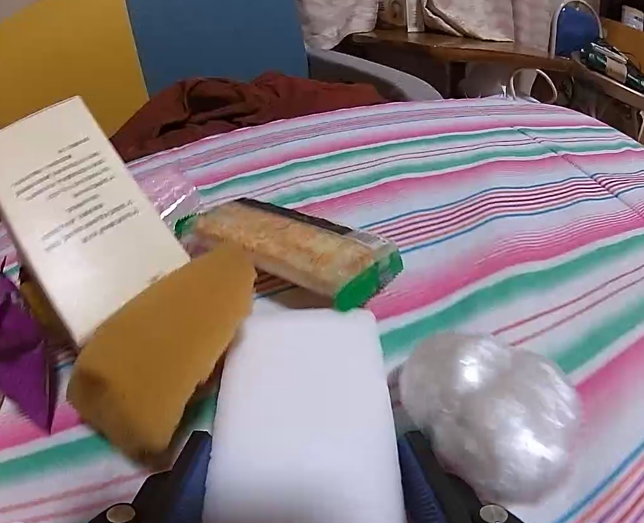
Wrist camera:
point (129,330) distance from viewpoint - 9.6 centimetres
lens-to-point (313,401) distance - 11.2 centimetres
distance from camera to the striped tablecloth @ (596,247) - 20.1 centimetres
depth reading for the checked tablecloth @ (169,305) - No checked tablecloth in this image
